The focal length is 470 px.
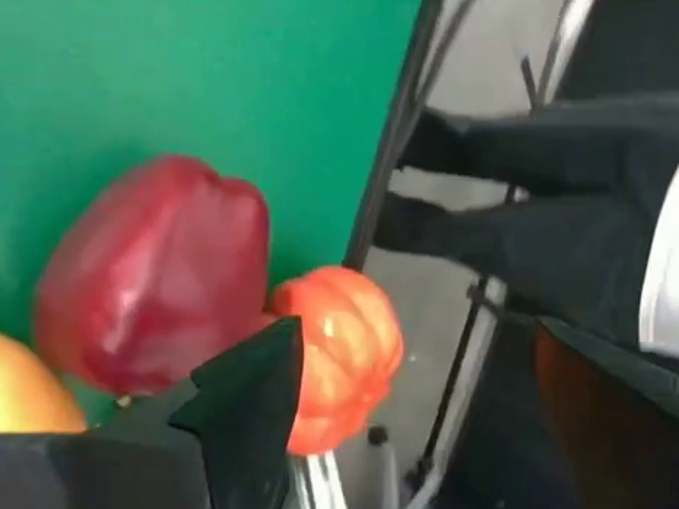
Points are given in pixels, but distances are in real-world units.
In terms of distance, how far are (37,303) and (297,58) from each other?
14.3 centimetres

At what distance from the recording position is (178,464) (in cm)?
5.5

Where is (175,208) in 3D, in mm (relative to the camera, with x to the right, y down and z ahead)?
(-48, -13, 142)

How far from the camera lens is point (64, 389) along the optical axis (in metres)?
0.153

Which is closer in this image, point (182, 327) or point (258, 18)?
point (182, 327)

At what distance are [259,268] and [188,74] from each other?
0.277 feet

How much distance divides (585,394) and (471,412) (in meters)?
1.732

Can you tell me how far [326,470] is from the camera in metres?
0.260

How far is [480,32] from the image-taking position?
1.433 meters

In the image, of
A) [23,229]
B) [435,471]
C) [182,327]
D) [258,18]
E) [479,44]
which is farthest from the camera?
[435,471]

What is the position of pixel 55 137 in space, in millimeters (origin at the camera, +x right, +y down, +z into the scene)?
(-96, -40, 168)

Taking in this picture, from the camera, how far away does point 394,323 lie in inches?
8.28

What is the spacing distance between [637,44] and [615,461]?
1.819m

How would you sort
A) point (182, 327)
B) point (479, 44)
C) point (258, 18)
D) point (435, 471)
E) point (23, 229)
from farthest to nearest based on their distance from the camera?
1. point (435, 471)
2. point (479, 44)
3. point (258, 18)
4. point (23, 229)
5. point (182, 327)

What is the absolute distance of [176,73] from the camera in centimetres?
18.6

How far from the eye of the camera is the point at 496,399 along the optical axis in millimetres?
1604

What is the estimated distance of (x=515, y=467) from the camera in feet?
4.928

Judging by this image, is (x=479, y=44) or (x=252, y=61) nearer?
(x=252, y=61)

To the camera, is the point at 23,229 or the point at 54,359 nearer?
the point at 54,359

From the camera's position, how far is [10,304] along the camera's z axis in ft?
0.563

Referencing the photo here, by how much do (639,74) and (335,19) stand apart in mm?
1630

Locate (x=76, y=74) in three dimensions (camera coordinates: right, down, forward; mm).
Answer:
(-88, -61, 167)

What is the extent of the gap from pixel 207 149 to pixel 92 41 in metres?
0.053
